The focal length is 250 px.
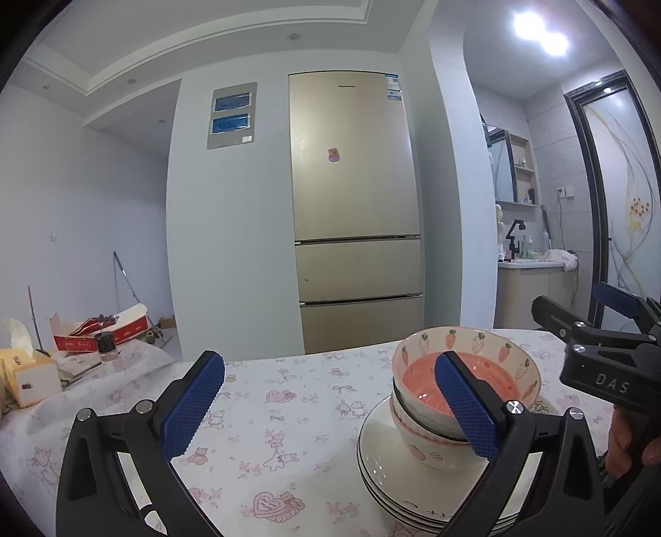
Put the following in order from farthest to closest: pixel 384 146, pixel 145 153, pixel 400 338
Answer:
pixel 145 153
pixel 400 338
pixel 384 146

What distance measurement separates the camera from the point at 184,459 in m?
0.189

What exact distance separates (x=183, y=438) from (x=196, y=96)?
209.4 cm

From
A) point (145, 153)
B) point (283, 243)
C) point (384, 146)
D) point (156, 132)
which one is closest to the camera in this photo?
point (384, 146)

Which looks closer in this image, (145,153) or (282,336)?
(282,336)

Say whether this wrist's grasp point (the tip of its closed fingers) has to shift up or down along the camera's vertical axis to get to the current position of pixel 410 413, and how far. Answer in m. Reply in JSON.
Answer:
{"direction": "down", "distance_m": 0.050}

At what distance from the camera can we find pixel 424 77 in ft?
3.600

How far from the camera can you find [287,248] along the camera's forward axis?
1517 millimetres

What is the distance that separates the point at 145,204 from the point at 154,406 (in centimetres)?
357.9

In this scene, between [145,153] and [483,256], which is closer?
[483,256]

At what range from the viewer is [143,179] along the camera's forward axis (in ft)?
8.092

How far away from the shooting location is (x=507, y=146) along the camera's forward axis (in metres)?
1.415

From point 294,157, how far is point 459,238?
847 millimetres

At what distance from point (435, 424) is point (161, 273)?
3724mm

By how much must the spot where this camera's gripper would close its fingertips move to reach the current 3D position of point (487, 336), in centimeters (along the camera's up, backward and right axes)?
(-1.9, -7.0, 14.7)

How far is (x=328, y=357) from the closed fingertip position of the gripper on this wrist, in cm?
37.1

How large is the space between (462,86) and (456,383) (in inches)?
63.07

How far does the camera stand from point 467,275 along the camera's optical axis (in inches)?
43.91

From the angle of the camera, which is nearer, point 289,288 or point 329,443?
point 329,443

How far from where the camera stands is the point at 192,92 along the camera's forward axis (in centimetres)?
129.5

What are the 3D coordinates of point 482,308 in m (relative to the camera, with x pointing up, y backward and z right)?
(-0.154, -1.144, 0.788)

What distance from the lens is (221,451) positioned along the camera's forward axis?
0.215 m

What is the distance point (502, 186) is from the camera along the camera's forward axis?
1.474m

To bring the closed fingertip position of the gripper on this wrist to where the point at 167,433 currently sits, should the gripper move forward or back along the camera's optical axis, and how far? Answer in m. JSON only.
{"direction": "back", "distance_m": 0.075}

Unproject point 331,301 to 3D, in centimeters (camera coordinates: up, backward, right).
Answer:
(-9.3, -102.3, 0.3)

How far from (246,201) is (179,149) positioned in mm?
688

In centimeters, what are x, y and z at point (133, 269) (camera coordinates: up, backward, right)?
(11.1, -238.1, -239.1)
